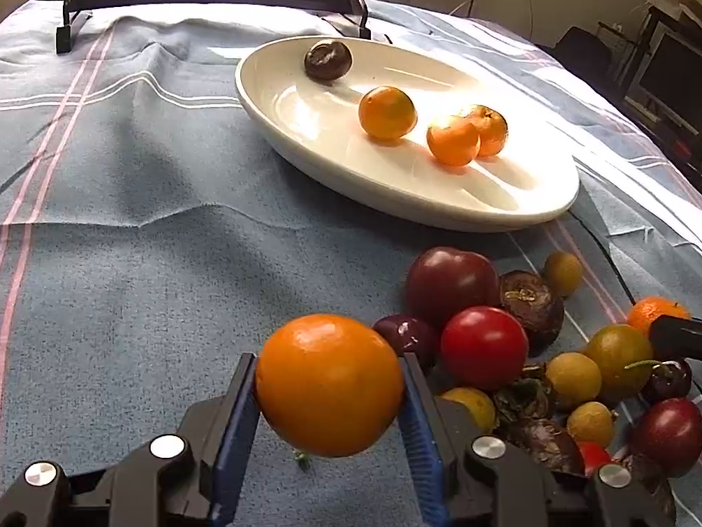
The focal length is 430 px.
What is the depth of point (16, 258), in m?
0.162
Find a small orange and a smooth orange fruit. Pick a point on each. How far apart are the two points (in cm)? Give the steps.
Small orange: pixel (453, 137), depth ≈ 26.2 cm
Smooth orange fruit: pixel (329, 380), depth ≈ 9.8 cm
Offset in the image plane ≈ 13.5 cm
Depth offset = 26.2 - 9.8 = 16.4 cm
Straight-line distance = √(offset in the image plane² + depth offset²) = √(13.5² + 16.4²) = 21.2 cm
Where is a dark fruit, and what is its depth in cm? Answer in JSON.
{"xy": [531, 301], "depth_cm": 18.4}
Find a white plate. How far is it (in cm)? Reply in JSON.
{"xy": [305, 118], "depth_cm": 28.6}
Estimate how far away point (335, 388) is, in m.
0.098
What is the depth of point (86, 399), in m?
0.130
